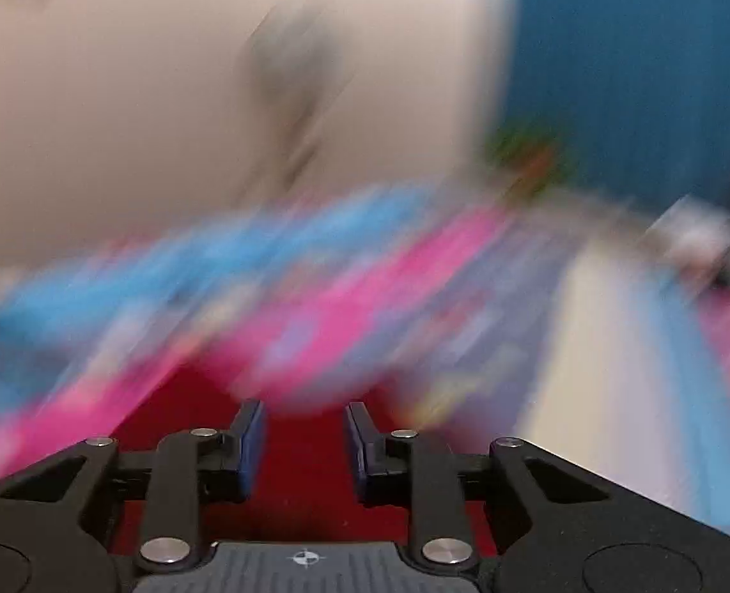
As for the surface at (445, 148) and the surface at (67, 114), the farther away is the surface at (445, 148).
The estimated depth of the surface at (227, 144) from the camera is 190 cm.
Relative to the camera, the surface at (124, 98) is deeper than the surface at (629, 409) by 90 cm.
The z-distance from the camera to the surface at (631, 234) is 165 cm.
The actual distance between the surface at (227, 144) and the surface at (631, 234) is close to 169 cm.
